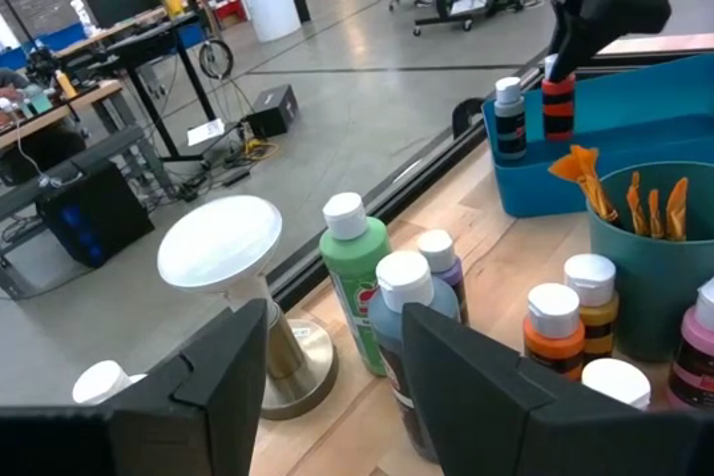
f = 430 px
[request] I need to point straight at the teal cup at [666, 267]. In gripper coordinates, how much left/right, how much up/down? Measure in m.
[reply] Shift 0.201 metres to the right and 0.041 metres down.
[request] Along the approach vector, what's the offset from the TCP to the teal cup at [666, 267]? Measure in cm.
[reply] 12.9 centimetres forward.
